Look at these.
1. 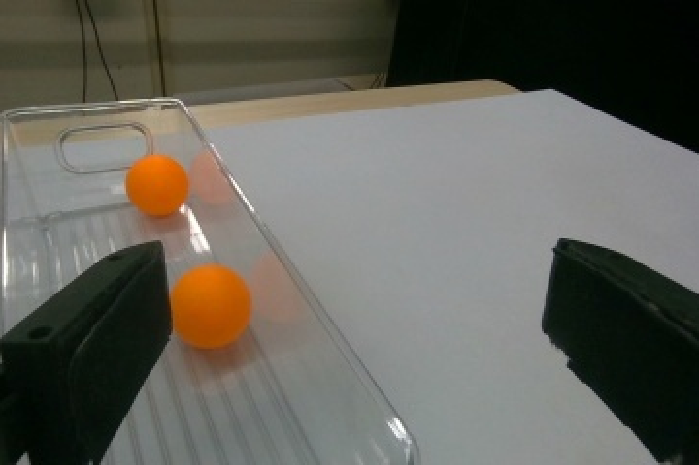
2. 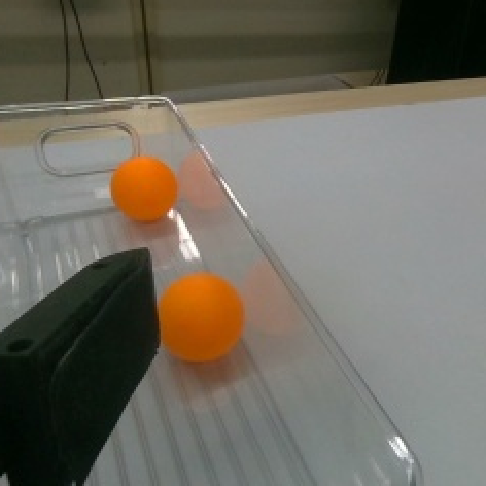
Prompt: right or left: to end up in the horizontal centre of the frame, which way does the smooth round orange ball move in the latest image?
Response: Right.

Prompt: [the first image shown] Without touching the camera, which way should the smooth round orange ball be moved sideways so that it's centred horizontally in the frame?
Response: Right.

